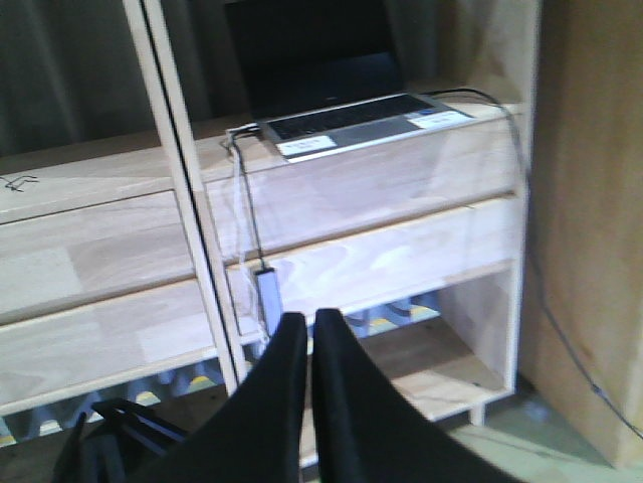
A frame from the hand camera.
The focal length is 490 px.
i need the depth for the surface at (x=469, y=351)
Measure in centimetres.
approx. 125.7 centimeters
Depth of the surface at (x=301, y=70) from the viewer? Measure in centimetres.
approx. 92.0 centimeters
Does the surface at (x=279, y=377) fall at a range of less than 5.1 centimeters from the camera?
no
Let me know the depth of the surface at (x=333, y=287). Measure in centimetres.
approx. 87.8 centimeters
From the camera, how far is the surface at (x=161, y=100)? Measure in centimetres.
approx. 67.7 centimeters
